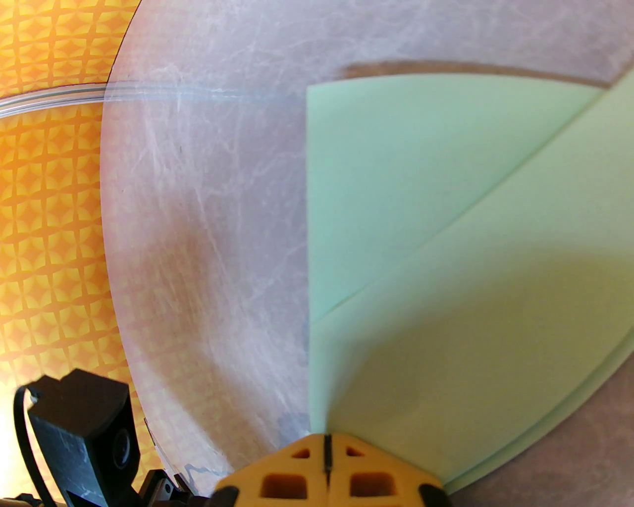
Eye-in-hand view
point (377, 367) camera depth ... 7 centimeters
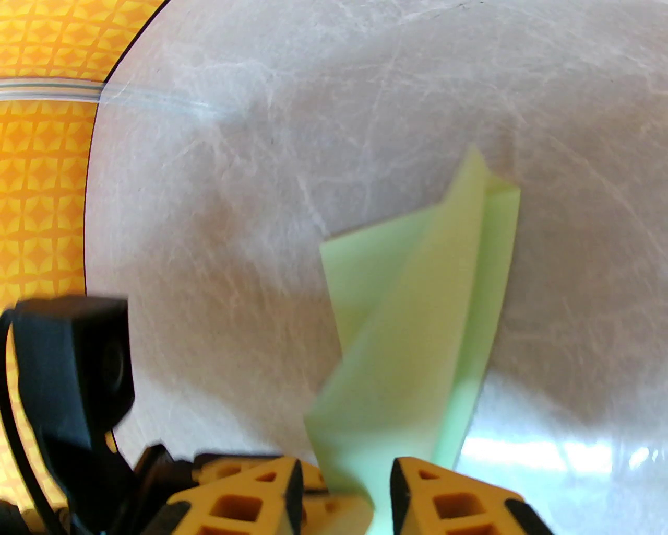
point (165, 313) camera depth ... 26 centimeters
